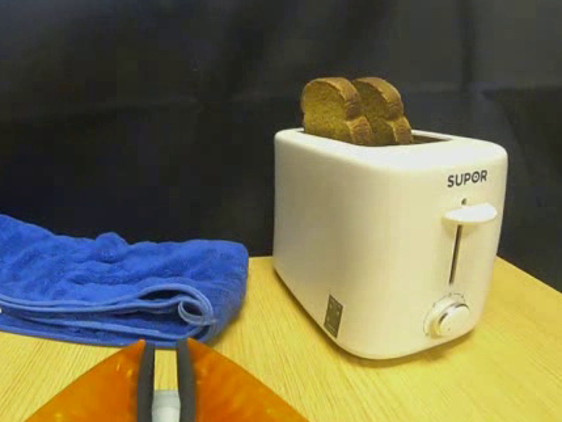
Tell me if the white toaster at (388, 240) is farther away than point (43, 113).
No
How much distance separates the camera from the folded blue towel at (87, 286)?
About 32.8 centimeters
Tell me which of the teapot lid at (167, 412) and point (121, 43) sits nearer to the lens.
The teapot lid at (167, 412)
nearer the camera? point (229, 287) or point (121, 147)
Point (229, 287)
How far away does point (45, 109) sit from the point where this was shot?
About 37.0 centimeters
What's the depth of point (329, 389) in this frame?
About 26.2 centimeters
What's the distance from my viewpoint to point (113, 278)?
About 34.8 centimeters
